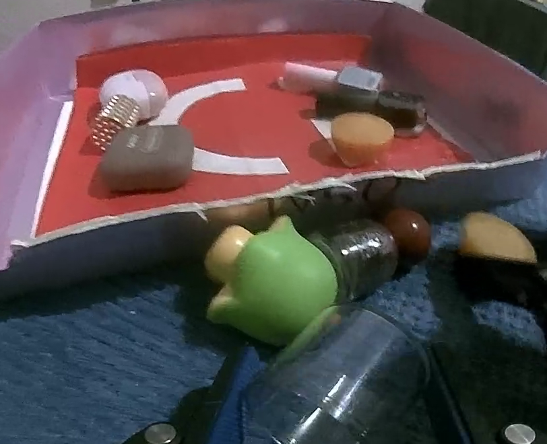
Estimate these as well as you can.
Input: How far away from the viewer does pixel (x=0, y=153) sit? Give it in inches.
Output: 7.7 in.
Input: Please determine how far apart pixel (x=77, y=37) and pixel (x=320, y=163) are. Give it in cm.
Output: 22.4 cm.
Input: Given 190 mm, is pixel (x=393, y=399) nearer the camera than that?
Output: Yep.
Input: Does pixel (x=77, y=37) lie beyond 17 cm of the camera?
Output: Yep.
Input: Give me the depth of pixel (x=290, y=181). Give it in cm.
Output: 22.0 cm.
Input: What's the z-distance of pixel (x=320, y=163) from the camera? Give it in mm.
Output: 238 mm.
